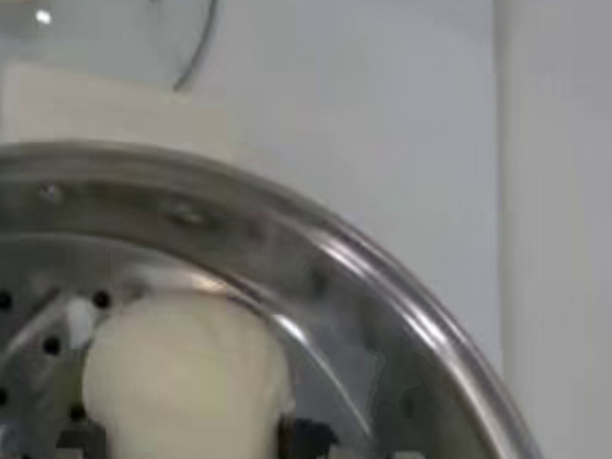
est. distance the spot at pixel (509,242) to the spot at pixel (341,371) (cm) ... 31.6
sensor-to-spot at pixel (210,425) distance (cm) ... 22.1
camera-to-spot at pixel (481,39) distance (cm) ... 61.0
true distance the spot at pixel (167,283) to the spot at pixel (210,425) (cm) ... 6.2
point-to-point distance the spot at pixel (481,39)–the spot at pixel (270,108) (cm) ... 20.9
